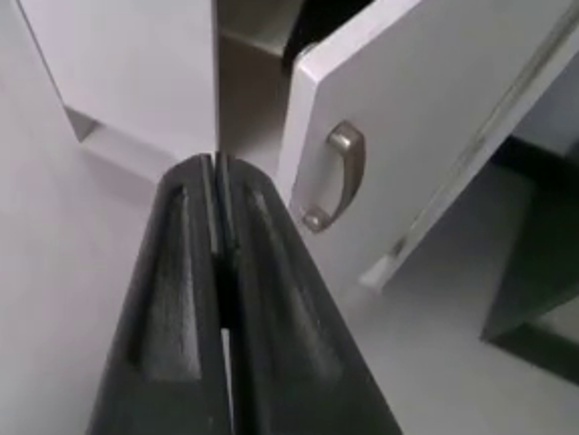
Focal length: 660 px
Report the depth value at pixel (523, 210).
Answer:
1127 mm.
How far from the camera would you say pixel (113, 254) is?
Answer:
1057 mm.
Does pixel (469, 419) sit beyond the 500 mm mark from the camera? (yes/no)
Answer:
Yes.
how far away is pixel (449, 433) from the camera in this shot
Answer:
1013 mm.
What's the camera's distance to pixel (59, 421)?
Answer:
994 mm.
